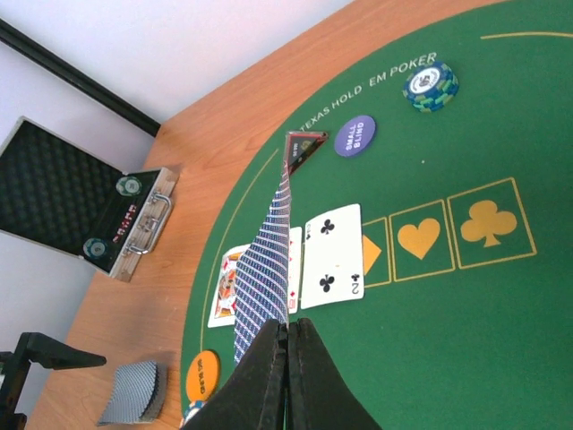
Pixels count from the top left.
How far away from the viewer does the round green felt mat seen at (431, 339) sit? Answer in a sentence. As far as I can tell, the round green felt mat seen at (431, 339) is 21.6 cm from the camera.
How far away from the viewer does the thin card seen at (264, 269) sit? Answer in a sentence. As far as I can tell, the thin card seen at (264, 269) is 12.7 cm from the camera.
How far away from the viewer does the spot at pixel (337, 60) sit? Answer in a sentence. As far as I can tell, the spot at pixel (337, 60) is 44.0 cm from the camera.
